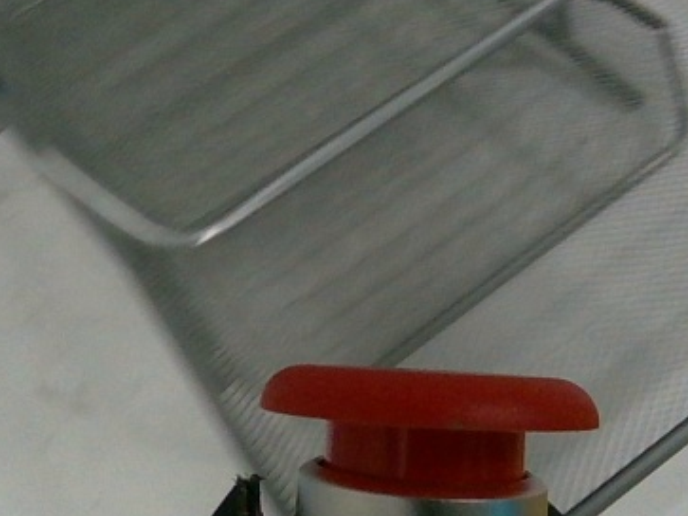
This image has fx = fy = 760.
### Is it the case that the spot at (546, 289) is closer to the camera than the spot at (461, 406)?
no

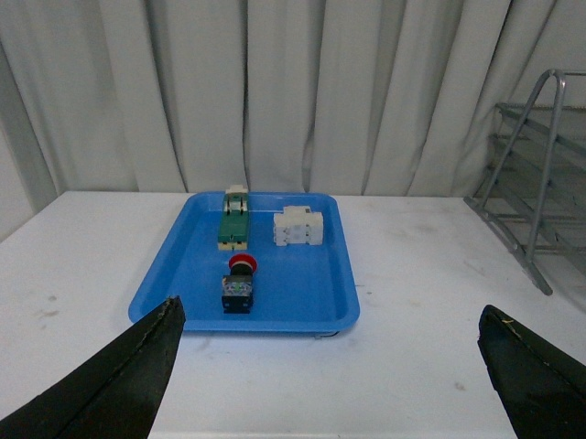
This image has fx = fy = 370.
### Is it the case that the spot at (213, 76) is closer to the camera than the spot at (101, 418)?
no

